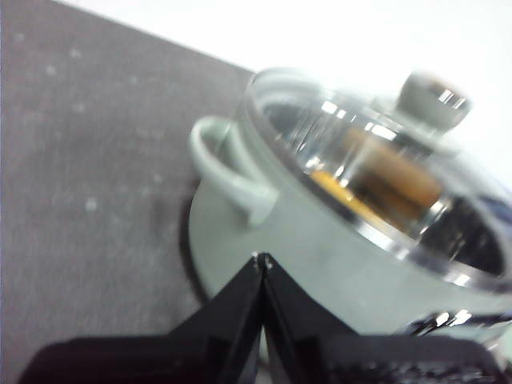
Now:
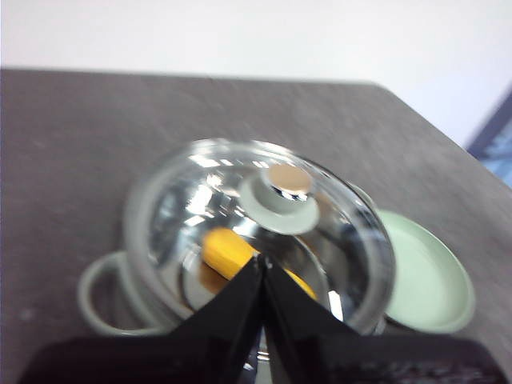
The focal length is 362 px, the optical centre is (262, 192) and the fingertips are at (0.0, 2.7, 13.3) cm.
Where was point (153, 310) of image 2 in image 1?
[268, 175]
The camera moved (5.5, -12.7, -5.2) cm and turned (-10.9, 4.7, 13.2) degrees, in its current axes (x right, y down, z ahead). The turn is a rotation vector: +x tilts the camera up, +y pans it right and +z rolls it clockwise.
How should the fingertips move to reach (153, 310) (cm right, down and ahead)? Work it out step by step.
Same point in image 1: (268, 175)
Lens distortion: small
Corrected for the turn = (268, 175) rotated by (10.9, -4.7, -13.2) degrees = (226, 107)
Shift in y = 107 - 310 = -203 px
Pixels from centre = 107 - 192 = -85 px
Depth = (focal length * move down - pixels from centre * move ahead) / shift = (362 * (-12.7) - (-85) * (-5.2)) / (-203) = (-4597.4 - 442) / (-203) = -5039.4 / (-203) = 24.8 cm
Right of the camera = (x - centre x) * depth / focal length = (153 - 262) * 24.8 / 362 = -7.5 cm
Down from the camera = (y - centre y) * depth / focal length = (310 - 192) * 24.8 / 362 = 8.1 cm
Offset = (right, down, depth) - fingertips = (-7.5, 8.1, 24.8) - (0.0, 2.7, 13.3) = (-7.5, 5.4, 11.5) cm
Between the fingers? no
